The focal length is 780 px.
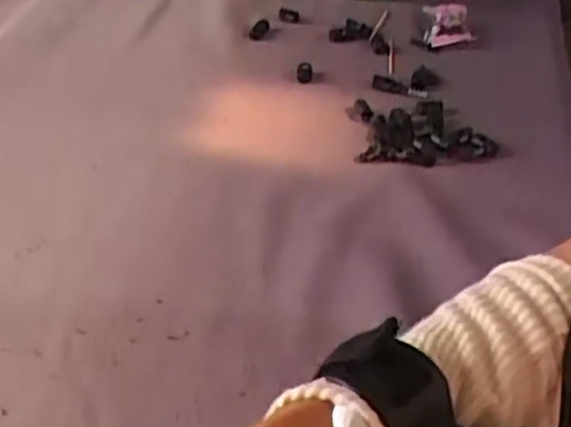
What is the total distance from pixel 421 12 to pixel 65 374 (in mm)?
506

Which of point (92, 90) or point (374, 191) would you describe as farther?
point (92, 90)

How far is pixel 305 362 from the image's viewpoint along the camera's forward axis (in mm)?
477

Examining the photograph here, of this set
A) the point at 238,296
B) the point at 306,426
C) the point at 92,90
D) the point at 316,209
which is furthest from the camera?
the point at 92,90

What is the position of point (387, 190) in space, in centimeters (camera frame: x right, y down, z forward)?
(7.6, -1.7, 57.6)

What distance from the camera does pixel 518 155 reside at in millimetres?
625

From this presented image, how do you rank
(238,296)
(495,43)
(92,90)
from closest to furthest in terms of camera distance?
(238,296), (92,90), (495,43)

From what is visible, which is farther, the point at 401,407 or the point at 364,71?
the point at 364,71

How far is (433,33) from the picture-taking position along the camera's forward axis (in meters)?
0.760

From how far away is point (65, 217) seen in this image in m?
0.547

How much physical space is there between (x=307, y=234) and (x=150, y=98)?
8.23 inches

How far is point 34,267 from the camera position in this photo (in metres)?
0.516

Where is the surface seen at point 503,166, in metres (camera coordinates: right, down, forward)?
(0.172, -0.037, 0.613)

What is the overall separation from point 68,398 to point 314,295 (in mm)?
165

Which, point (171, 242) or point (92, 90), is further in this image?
point (92, 90)

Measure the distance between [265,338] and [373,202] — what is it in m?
0.140

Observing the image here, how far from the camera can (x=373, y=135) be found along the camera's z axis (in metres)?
0.637

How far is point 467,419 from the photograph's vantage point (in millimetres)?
288

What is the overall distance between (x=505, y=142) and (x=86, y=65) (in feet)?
1.223

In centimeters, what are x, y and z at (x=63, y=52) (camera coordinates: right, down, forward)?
(-20.1, -14.6, 71.0)

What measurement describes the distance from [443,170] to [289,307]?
0.181m

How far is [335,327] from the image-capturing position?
1.638ft

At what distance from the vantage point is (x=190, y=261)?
1.725 ft
